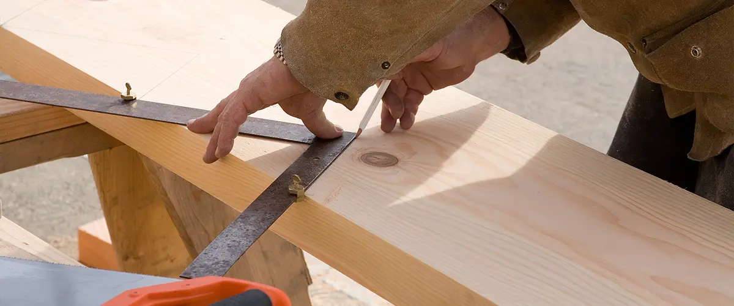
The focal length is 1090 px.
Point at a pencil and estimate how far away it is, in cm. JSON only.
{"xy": [373, 106], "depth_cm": 159.1}
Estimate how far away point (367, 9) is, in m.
1.349
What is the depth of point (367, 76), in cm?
139.1
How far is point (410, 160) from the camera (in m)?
1.500
